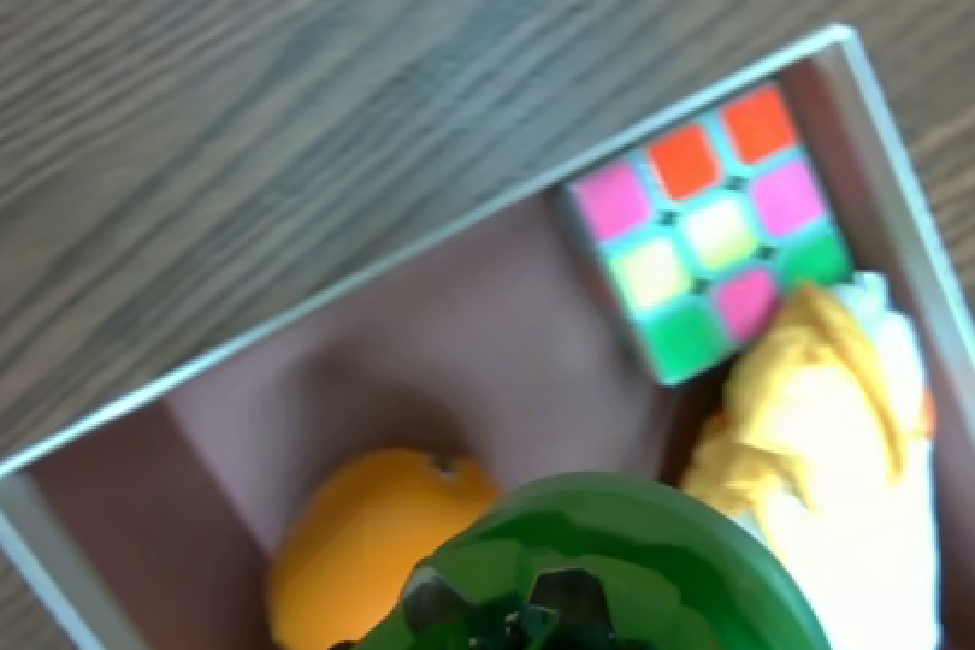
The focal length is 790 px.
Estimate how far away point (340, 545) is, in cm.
19.1
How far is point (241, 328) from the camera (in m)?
0.232
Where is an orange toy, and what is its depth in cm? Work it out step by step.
Position in the image: (393, 506)
Edges: (272, 633), (437, 464)
Span in the image = √((437 - 272)² + (633 - 464)²) = 236 px
Real span ≈ 5.7 cm
Depth = focal length · real span / span in the image = 790 · 5.7 / 236 = 19.1 cm
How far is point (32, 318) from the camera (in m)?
0.224
